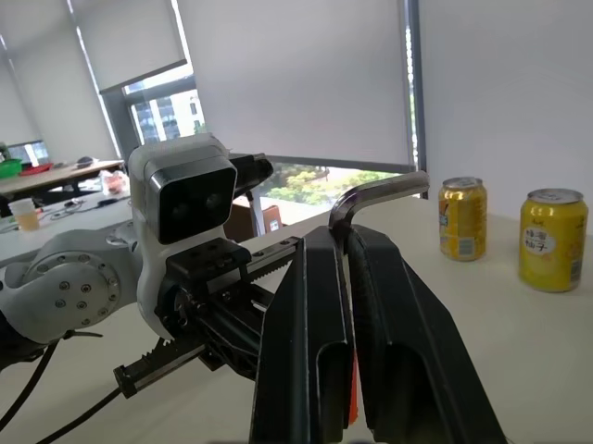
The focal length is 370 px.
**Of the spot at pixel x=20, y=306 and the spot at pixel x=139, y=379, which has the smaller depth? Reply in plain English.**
Of the spot at pixel x=20, y=306 and the spot at pixel x=139, y=379, the camera is closer to the spot at pixel x=139, y=379.

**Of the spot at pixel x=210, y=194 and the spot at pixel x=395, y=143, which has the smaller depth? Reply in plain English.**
Of the spot at pixel x=210, y=194 and the spot at pixel x=395, y=143, the camera is closer to the spot at pixel x=210, y=194.

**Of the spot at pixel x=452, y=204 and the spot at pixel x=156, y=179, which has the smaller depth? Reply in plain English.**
Of the spot at pixel x=452, y=204 and the spot at pixel x=156, y=179, the camera is closer to the spot at pixel x=156, y=179.

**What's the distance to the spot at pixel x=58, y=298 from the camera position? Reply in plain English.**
The estimated depth of the spot at pixel x=58, y=298 from the camera is 223 mm.

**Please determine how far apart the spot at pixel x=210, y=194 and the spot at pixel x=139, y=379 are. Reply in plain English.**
The spot at pixel x=210, y=194 and the spot at pixel x=139, y=379 sit about 92 mm from each other.

